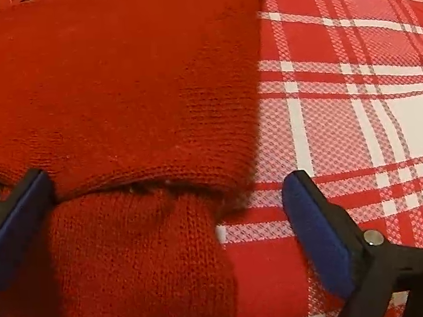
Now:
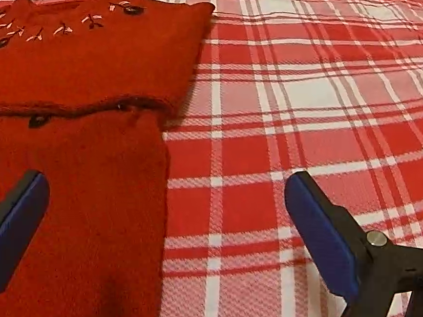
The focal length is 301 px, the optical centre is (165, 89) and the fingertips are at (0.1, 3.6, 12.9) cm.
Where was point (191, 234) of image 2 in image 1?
out of view
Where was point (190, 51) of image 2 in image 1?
[249, 39]
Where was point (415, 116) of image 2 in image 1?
out of view
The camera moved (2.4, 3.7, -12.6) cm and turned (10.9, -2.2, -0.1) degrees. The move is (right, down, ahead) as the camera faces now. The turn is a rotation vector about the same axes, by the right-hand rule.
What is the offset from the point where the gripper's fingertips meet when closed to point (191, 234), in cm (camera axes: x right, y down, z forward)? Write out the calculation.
Match in image 1: out of view, so can't triangulate
Depth ≈ 15.4 cm
Right of the camera ≈ 1.5 cm
Down from the camera ≈ 8.1 cm
Offset = (right, down, depth) − fingertips = (1.5, 8.1, 15.4) − (0.1, 3.6, 12.9) = (1.4, 4.5, 2.5) cm
Would the fingertips close on that exact spot? no
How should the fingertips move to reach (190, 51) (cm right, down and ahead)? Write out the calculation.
Match in image 1: (249, 39)
Lens distortion: small
Without the rotation = (249, 39) rotated by (-10.9, 2.2, 0.1) degrees = (260, 97)
Parallax in x = 260 − 190 = 70 px
Pixels from centre = 260 − 165 = 95 px
Depth = (focal length × move right − pixels from centre × move ahead) ÷ parallax = (301 × 2.4 − 95 × (-12.6)) ÷ 70 = (722.4 − (-1197)) ÷ 70 = 1919.4 ÷ 70 = 27.4 cm
Right of the camera = (x − centre x) × depth ÷ focal length = (190 − 165) × 27.4 ÷ 301 = 2.3 cm
Down from the camera = (y − centre y) × depth ÷ focal length = (51 − 89) × 27.4 ÷ 301 = -3.5 cm
Offset = (right, down, depth) − fingertips = (2.3, -3.5, 27.4) − (0.1, 3.6, 12.9) = (2.2, -7.1, 14.5) cm
Would the fingertips close on that exact spot? no
